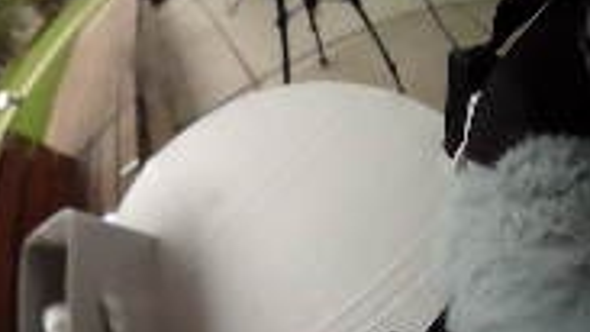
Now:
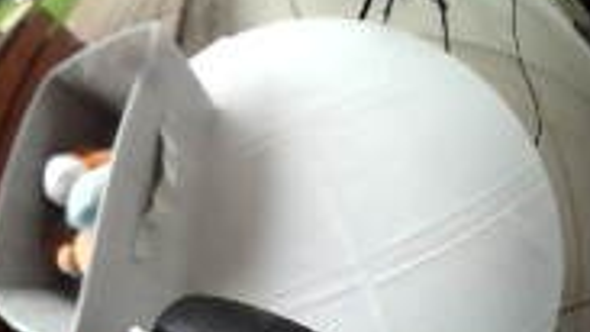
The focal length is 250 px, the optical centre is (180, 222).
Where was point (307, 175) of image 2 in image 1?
[234, 283]
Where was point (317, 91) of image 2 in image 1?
[230, 194]
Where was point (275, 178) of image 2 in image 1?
[209, 291]
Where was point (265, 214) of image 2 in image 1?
[208, 324]
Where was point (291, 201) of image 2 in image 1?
[225, 310]
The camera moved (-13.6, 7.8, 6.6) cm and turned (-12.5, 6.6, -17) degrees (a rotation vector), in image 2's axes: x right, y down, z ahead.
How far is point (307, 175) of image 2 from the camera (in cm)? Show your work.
Same point in image 1: (234, 283)
Lens distortion: too large to triangulate
Depth by eye ≈ 27.8 cm
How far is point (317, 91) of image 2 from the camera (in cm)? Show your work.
Same point in image 1: (230, 194)
Lens distortion: too large to triangulate
Depth by eye ≈ 29.5 cm
